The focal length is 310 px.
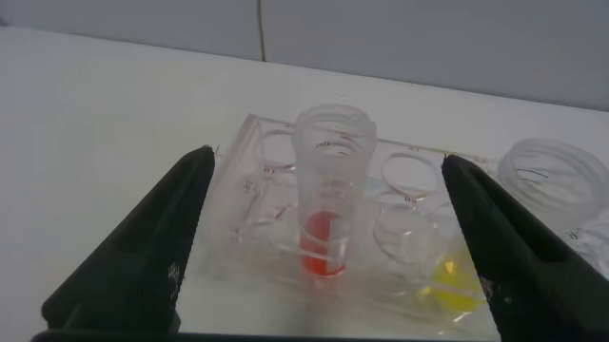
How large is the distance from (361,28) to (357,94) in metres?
0.066

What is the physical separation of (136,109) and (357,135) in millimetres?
223

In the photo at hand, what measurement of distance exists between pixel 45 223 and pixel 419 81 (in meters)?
0.365

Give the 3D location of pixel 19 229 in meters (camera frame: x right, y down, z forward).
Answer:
(-0.205, 0.040, 0.221)

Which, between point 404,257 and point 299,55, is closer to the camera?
point 404,257

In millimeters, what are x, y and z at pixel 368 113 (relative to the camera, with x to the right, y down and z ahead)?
(66, -61, 309)

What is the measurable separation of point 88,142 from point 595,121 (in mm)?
485

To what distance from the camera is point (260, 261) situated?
20.5 cm

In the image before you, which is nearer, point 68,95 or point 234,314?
point 234,314

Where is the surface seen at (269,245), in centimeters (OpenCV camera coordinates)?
(-2.2, 4.8, 20.9)

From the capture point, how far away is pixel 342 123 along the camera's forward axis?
0.966ft

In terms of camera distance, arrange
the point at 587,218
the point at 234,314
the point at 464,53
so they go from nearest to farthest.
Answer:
the point at 234,314, the point at 587,218, the point at 464,53

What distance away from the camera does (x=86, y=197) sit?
9.47 inches

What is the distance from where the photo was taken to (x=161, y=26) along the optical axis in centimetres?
37.6

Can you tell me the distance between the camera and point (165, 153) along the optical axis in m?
0.272

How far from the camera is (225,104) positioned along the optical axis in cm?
31.8

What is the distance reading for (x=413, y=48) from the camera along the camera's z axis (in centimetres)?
31.6

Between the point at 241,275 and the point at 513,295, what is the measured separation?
6.17 inches

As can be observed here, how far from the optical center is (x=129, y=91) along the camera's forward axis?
0.333 metres

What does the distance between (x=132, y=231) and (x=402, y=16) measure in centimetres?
30.8

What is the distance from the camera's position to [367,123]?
0.979 feet

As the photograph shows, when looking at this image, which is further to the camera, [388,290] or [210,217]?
[210,217]

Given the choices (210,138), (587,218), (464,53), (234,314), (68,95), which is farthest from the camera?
(68,95)
